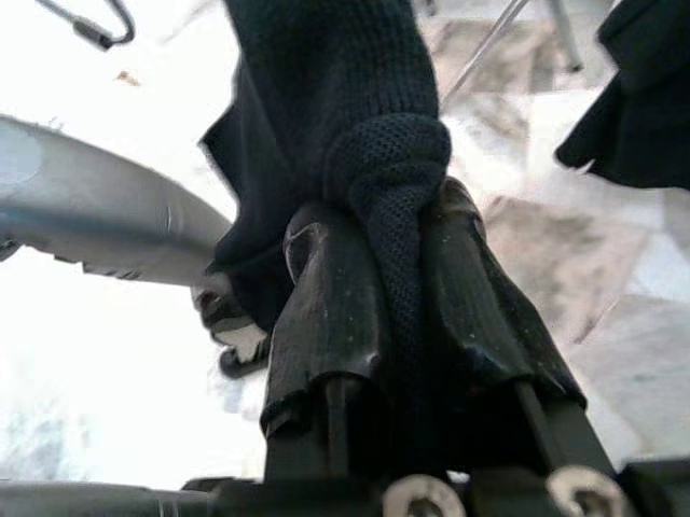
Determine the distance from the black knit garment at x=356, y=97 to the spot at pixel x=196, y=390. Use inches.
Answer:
35.4 in or so.
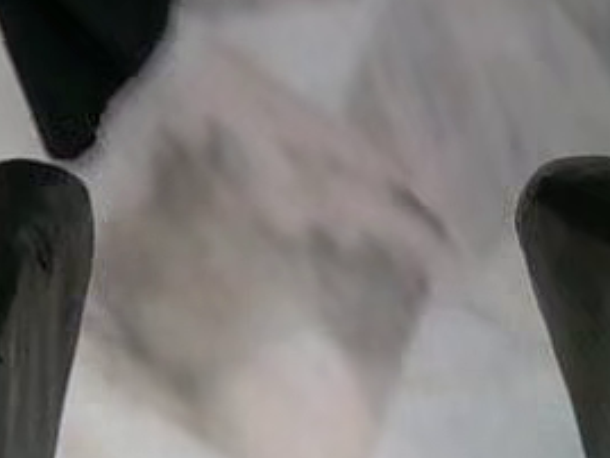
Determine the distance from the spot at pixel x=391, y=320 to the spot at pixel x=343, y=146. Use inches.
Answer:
7.3 in or so.
